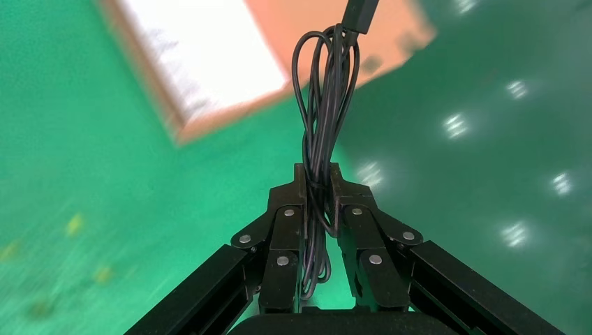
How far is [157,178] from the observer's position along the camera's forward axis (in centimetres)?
33.1

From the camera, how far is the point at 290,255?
0.299 ft

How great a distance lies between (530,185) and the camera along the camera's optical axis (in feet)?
1.551

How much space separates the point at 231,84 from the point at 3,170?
23.3cm

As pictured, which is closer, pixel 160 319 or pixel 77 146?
pixel 160 319

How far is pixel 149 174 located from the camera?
0.329 metres

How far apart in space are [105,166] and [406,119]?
37.9 centimetres

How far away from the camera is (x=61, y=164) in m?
0.300

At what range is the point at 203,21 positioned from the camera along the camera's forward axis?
0.358 meters

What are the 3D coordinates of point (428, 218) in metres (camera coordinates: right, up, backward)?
(0.182, -0.067, -0.422)

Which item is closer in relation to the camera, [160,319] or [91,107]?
[160,319]

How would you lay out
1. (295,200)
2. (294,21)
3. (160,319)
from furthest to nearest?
(294,21), (295,200), (160,319)

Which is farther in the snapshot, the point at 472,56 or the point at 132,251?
the point at 472,56

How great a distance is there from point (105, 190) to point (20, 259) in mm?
89

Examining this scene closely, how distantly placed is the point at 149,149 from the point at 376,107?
0.296 metres

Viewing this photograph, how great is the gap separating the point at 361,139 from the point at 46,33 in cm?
38.1

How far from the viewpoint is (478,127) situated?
0.456 meters

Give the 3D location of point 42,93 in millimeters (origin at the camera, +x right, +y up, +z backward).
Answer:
(-258, 78, -305)

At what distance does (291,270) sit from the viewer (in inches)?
3.36

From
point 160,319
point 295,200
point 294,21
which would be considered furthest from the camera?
point 294,21

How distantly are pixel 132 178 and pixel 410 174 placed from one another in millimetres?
349

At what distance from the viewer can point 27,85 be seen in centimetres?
30.1

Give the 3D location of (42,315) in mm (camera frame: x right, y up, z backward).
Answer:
(-232, -131, -273)
